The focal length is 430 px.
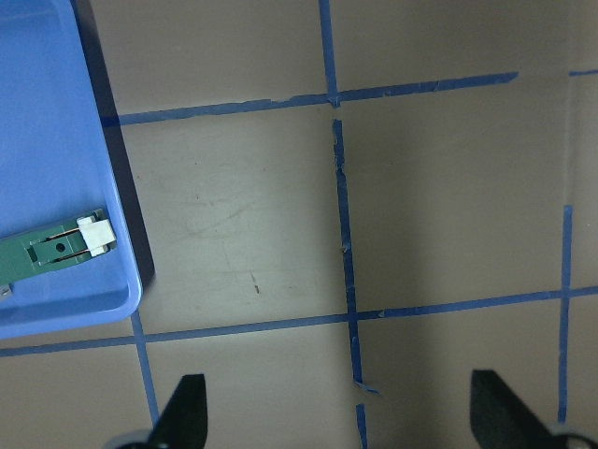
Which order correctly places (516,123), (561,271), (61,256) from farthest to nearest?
1. (561,271)
2. (516,123)
3. (61,256)

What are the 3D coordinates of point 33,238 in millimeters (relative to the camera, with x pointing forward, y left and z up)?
(425, 263, -12)

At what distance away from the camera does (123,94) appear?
1.410 feet

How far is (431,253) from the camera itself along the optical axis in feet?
1.553

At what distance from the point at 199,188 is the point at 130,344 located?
198mm

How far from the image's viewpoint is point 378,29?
0.421 meters

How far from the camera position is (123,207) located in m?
0.455

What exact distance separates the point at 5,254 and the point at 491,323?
0.521 m

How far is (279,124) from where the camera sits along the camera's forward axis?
0.440 m

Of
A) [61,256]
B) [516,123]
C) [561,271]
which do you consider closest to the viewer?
[61,256]

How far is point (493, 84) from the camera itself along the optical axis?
435 millimetres

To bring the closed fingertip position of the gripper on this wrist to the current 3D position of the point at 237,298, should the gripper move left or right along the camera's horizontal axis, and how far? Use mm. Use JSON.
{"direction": "left", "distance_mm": 83}

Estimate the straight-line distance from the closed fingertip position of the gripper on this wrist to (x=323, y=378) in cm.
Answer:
36.6

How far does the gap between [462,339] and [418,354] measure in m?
0.053

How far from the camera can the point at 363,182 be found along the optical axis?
455 mm

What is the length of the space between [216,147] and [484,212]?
29.2cm

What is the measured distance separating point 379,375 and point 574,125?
1.122 feet

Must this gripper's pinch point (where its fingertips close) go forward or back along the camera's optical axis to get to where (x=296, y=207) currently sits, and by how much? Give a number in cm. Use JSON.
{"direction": "forward", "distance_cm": 29.9}

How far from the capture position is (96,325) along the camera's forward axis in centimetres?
48.4

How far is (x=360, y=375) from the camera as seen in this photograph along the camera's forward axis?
1.659ft

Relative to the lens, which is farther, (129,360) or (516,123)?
(129,360)

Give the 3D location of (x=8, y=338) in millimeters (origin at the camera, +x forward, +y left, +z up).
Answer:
(485, 329, -126)

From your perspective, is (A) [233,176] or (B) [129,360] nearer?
(A) [233,176]

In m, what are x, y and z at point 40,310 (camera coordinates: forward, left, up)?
(0.468, 0.283, -0.091)

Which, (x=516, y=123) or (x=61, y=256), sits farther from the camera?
(x=516, y=123)

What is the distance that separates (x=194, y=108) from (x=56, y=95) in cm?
13.6

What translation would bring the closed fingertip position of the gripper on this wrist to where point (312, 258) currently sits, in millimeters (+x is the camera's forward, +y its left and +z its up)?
(312, 0, 22)
